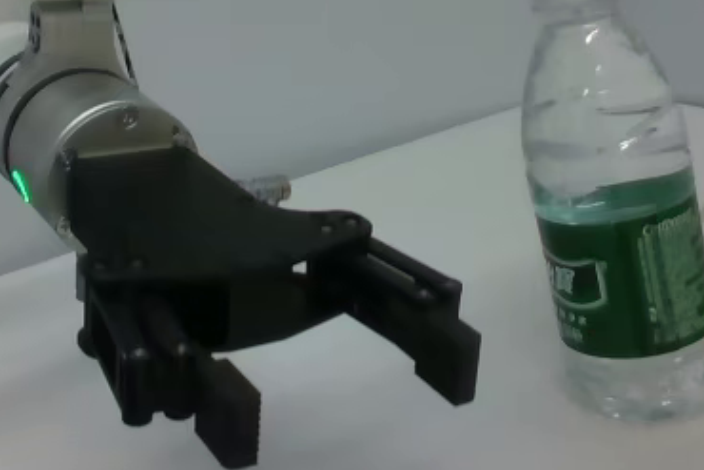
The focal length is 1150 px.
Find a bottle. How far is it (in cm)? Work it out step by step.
Location: (606, 139)
Edge pixels: (532, 195), (692, 169)
Apparent size = √((692 - 532)² + (195 - 169)²) = 162 px
Actual size ≈ 5.8 cm
Depth = focal length · actual size / apparent size = 1150 · 5.8 / 162 = 41.2 cm
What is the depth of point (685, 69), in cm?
83.3
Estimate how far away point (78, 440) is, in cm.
53.4
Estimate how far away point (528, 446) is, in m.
0.440
